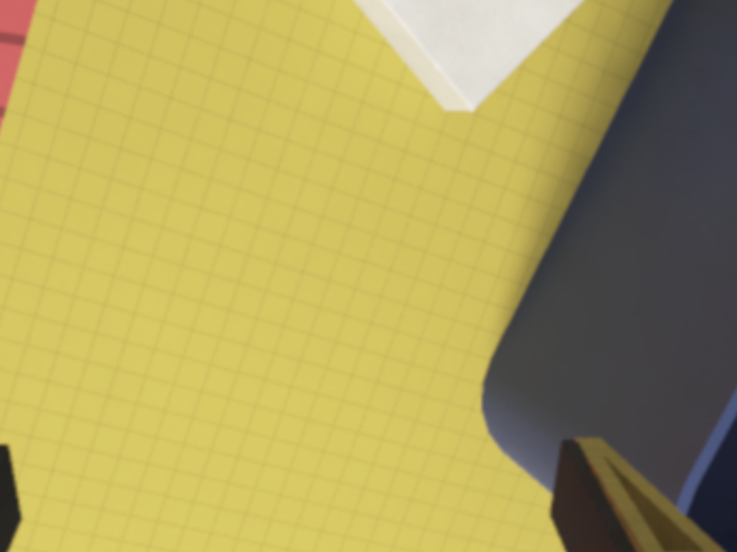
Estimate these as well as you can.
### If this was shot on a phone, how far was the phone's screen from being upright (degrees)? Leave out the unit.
69

